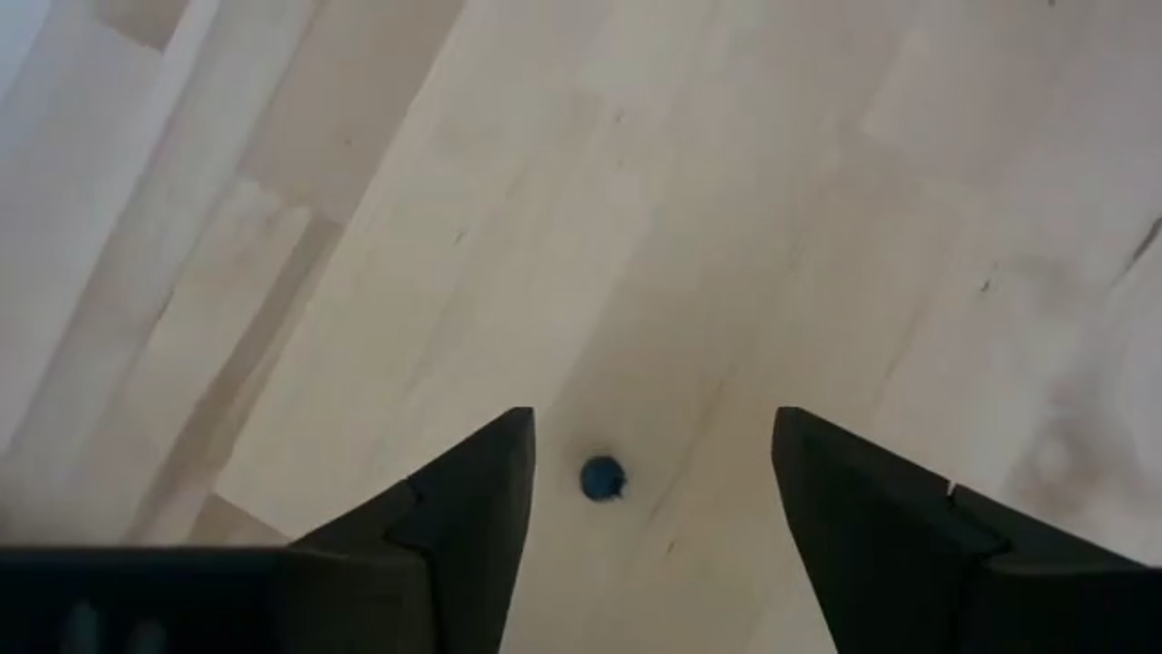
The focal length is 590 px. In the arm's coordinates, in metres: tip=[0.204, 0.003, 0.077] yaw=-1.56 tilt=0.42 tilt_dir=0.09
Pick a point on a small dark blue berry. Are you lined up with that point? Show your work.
Small dark blue berry: at (603, 473)
Where the gripper would land: (627, 409)
Offset right in the image ≈ -0.008 m
Offset up in the image ≈ -0.022 m
Image right, in the arm's axes = (cos(yaw), sin(yaw)) = (cos(-1.56), sin(-1.56)) = (0.011, -1.000)
Image up, in the arm's axes = (-sin(yaw), cos(yaw)) = (1.000, 0.011)
Move = offset right · image right + offset up · image up = -0.008 · (0.011, -1.000) + (-0.022) · (1.000, 0.011) = (-0.022, 0.008) m
Goal = tip + move = (0.204, 0.003) + (-0.022, 0.008) = (0.182, 0.011) m
Distance to move = √((-0.022)² + 0.008²) = 0.023 m
Lined up (within 0.02 m)? 0.023 ≥ 0.02, so no
